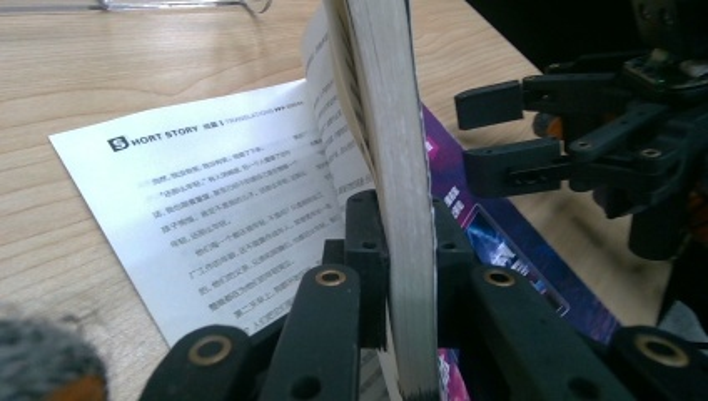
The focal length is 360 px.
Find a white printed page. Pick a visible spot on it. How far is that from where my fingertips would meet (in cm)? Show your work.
Where the fingertips would meet: pixel (386, 221), depth ≈ 11.2 cm
White printed page: pixel (207, 208), depth ≈ 14.5 cm
Ahead = object depth - fingertip depth = 14.5 - 11.2 = 3.3 cm
Right of the fingertips ≈ -6.9 cm
Down from the fingertips ≈ -0.3 cm
Total distance = sqrt(ahead^2 + right^2 + down^2) = sqrt(3.3^2 + (-6.9)^2 + (-0.3)^2) = 7.7 cm
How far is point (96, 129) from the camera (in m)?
0.14
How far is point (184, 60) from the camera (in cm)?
18.4
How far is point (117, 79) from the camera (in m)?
0.16
